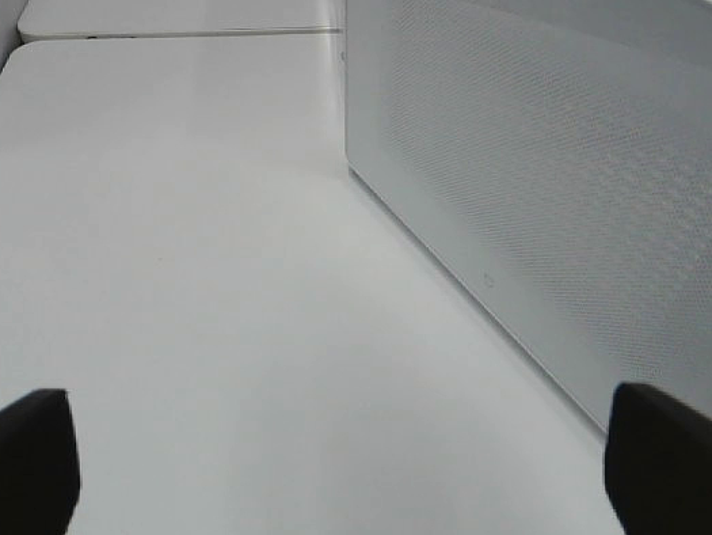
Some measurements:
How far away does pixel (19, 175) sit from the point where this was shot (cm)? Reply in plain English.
The camera sees pixel (19, 175) at a depth of 54.0 centimetres.
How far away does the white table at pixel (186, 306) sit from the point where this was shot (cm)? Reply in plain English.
The camera sees the white table at pixel (186, 306) at a depth of 45.3 centimetres.
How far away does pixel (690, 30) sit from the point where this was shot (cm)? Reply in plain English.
The camera sees pixel (690, 30) at a depth of 24.6 centimetres.
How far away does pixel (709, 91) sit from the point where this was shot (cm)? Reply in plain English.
The camera sees pixel (709, 91) at a depth of 25.0 centimetres.
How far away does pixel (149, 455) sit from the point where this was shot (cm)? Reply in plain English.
The camera sees pixel (149, 455) at a depth of 38.4 centimetres.
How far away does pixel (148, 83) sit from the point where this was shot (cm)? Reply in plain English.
The camera sees pixel (148, 83) at a depth of 62.1 centimetres.
